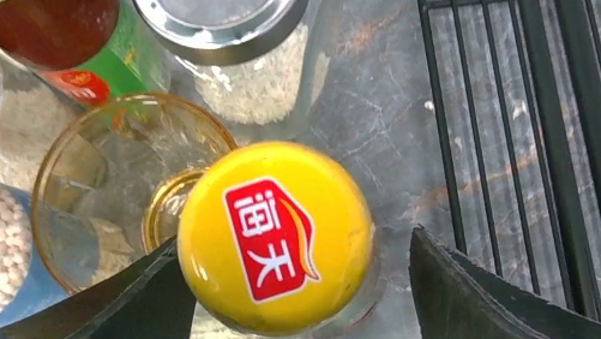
> If you slide a card upward over the picture from the bottom, which of the grain jar or the yellow cap at (276,235) disappears later?
the grain jar
> Assuming identical actual sizes, which would cover more pixels: the yellow cap at (276,235) or the grain jar?
the yellow cap
> If the camera were focused on the grain jar, would switching to the yellow cap at (276,235) mean focusing nearer?
yes
